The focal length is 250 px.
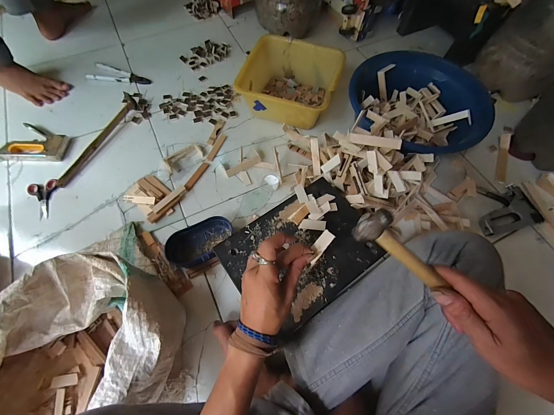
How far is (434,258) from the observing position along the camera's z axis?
0.403 m

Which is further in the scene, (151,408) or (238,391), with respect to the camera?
(151,408)

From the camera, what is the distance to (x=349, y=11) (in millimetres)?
882

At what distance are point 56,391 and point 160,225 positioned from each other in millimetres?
363

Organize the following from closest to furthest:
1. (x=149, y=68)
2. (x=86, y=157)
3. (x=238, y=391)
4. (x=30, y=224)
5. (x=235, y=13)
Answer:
(x=238, y=391)
(x=30, y=224)
(x=86, y=157)
(x=149, y=68)
(x=235, y=13)

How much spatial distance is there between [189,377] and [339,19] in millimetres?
1217

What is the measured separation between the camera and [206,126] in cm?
78.1

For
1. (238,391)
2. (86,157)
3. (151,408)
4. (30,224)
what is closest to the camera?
(238,391)

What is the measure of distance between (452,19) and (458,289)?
92.5cm

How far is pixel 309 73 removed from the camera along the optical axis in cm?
82.1

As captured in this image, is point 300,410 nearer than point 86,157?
Yes

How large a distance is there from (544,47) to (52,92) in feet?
4.648

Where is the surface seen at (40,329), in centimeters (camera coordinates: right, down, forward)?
(-43.0, 22.3, 46.3)

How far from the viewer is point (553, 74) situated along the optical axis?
72.2 centimetres

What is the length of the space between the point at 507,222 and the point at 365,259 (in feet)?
1.481

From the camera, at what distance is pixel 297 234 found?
497 mm

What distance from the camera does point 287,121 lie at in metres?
0.753

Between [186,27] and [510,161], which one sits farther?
[186,27]

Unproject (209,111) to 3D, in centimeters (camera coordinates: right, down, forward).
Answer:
(-21.1, -30.1, 79.5)

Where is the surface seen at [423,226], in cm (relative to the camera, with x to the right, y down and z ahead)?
(36.0, 4.7, 62.6)

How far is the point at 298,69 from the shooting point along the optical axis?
82.3cm

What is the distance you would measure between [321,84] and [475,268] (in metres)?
0.688

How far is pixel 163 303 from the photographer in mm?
472
